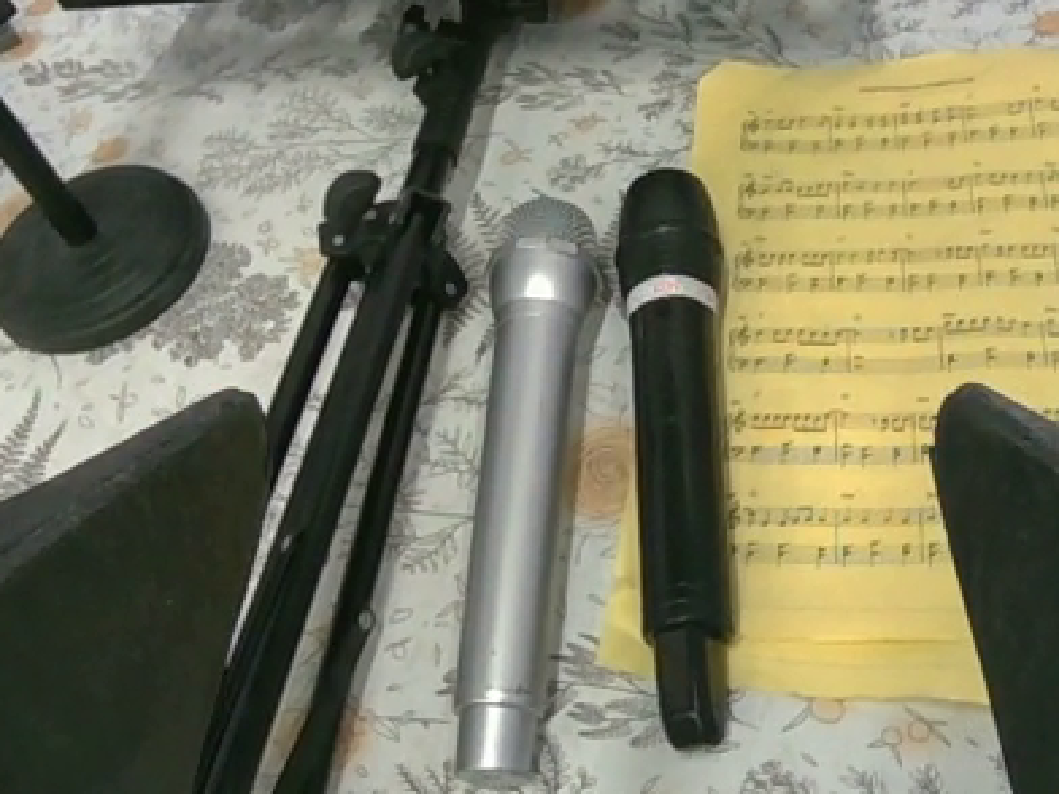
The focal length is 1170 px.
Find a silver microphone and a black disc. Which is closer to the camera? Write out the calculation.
Silver microphone: pixel (541, 268), depth ≈ 47.5 cm
Black disc: pixel (74, 295), depth ≈ 54.6 cm
Compare the depths: 47.5 < 54.6
Answer: silver microphone
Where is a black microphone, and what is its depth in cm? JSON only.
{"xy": [668, 233], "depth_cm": 47.8}
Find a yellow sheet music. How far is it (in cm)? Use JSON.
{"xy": [941, 184], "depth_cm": 52.1}
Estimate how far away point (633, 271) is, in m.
0.477
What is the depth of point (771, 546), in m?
0.427
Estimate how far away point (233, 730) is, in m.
0.347
